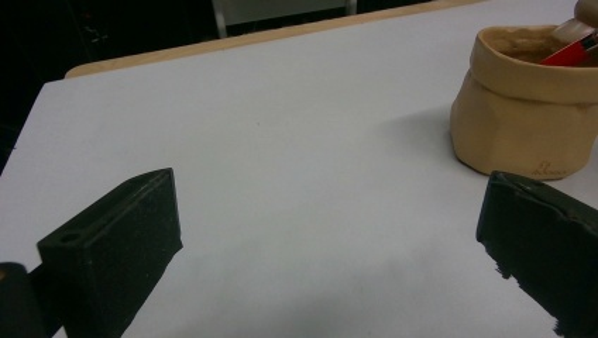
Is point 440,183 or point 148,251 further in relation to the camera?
point 440,183

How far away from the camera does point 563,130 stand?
0.171 meters

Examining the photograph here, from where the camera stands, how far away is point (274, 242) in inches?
7.01

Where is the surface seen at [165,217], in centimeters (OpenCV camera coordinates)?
(-3.5, 1.3, 8.1)

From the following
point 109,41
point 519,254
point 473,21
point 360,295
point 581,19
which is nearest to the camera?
point 519,254

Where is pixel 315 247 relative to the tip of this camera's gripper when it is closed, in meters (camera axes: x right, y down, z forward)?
(0.000, 0.037, 0.061)

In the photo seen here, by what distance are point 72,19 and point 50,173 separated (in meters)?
1.140

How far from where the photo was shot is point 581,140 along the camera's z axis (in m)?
0.177

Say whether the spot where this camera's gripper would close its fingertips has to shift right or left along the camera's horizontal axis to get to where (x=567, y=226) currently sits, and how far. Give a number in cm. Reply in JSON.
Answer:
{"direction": "right", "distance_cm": 4.2}

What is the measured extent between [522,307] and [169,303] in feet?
0.566

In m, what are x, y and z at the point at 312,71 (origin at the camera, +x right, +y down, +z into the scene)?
(0.014, -0.107, 0.334)

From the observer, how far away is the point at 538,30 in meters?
0.193

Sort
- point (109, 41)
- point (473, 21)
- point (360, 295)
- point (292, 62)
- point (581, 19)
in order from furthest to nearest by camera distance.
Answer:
1. point (109, 41)
2. point (473, 21)
3. point (292, 62)
4. point (581, 19)
5. point (360, 295)

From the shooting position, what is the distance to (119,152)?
24.7 centimetres

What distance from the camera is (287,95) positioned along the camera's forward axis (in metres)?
0.300

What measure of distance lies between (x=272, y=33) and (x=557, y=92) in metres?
0.405

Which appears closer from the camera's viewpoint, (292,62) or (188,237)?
(188,237)

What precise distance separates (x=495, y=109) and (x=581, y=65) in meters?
0.058

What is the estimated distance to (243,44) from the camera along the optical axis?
451mm

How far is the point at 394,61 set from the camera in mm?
344

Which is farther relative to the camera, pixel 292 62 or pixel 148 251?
pixel 292 62

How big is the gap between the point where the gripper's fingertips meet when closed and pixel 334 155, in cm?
12.0

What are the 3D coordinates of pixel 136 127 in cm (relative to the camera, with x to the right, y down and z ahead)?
(-14.6, -3.8, 27.3)

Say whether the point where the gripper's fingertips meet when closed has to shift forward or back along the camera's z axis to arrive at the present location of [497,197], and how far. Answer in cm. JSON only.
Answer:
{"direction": "back", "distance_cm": 4.0}

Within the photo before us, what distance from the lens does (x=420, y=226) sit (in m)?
0.181

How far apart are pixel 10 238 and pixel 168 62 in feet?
0.827

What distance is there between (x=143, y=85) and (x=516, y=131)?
342 millimetres
